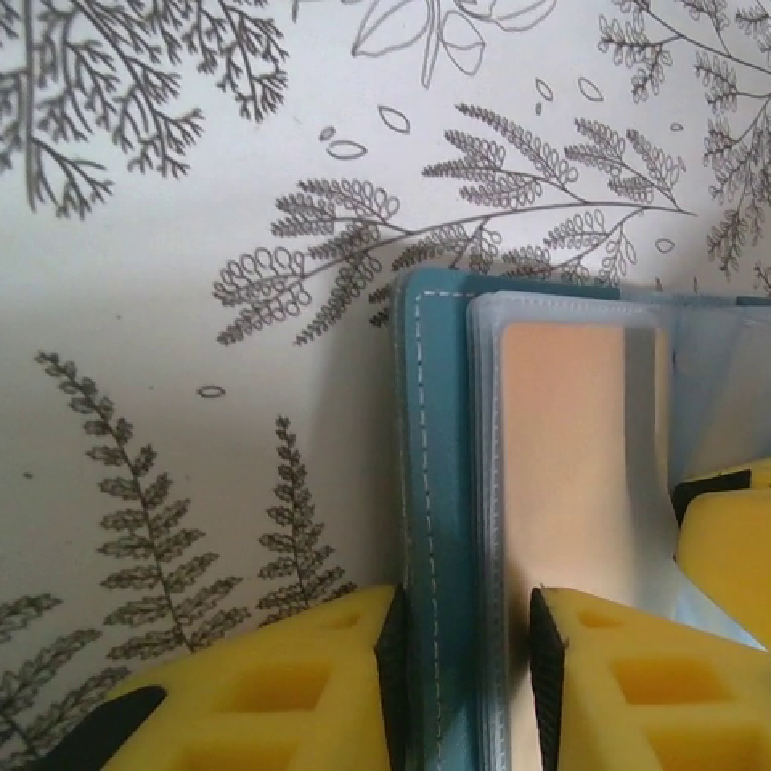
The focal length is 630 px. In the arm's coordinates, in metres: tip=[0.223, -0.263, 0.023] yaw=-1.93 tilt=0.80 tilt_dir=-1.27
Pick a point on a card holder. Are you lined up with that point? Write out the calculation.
Card holder: at (432, 484)
Where the gripper would land if it went straight down: (473, 615)
Offset right in the picture ≈ -0.009 m
Offset up in the picture ≈ 0.021 m
Picture right, in the arm's axes = (cos(yaw), sin(yaw)) = (cos(-1.93), sin(-1.93)) = (-0.352, -0.936)
Picture up, in the arm's axes = (-sin(yaw), cos(yaw)) = (0.936, -0.352)
Move = offset right * picture right + offset up * picture up = -0.009 * (-0.352, -0.936) + 0.021 * (0.936, -0.352) = (0.023, 0.001) m
New position = tip + move = (0.223, -0.263) + (0.023, 0.001) = (0.246, -0.262) m
Distance to move = sqrt(0.023^2 + 0.001^2) = 0.023 m
Lined up (within 0.02 m)? 0.023 >= 0.02, so no
